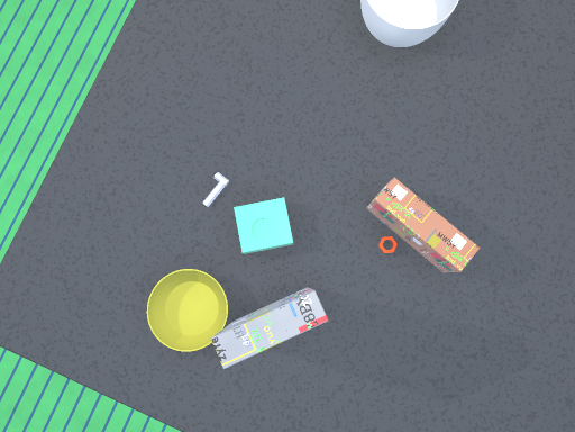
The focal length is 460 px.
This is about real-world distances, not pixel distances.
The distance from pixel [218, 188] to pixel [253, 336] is 233 mm.
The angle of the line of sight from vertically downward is 8°.
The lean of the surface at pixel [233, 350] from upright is 90°.
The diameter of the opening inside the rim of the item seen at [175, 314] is 90 mm.
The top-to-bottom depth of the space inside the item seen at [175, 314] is 25 mm.
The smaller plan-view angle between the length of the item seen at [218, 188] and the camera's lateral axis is 52°.
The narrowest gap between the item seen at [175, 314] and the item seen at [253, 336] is 6 mm.
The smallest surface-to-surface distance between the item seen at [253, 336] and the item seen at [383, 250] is 99 mm.
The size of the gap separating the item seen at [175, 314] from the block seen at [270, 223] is 44 mm.
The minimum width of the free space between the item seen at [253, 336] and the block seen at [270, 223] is 55 mm.
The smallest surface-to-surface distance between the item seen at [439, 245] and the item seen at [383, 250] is 8 mm.
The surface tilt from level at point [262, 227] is 0°.
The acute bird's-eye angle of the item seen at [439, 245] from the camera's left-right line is 41°.
